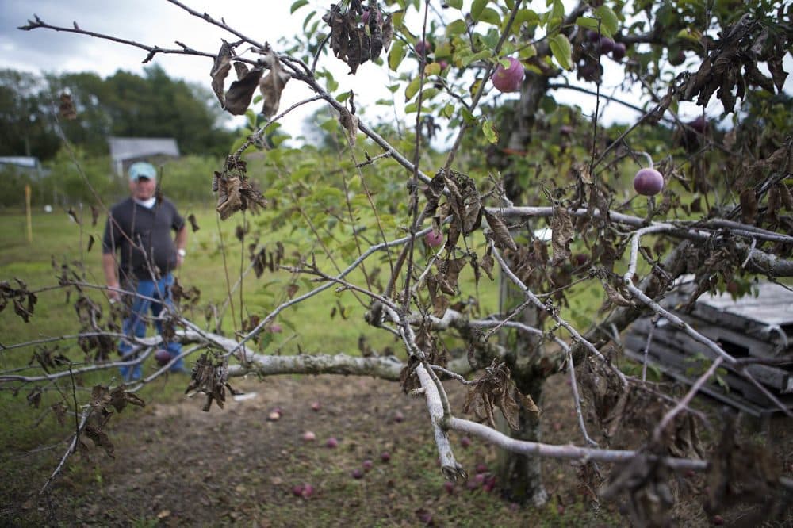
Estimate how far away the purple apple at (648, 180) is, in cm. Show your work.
Edges: (632, 182), (664, 182)
Physical span ≈ 10.7 cm
Span in the image = 664 - 632 = 32 px
Focal length ≈ 490 px
Distance = focal length × physical span / span in the image = 490 × 10.7 / 32 = 163.8 cm
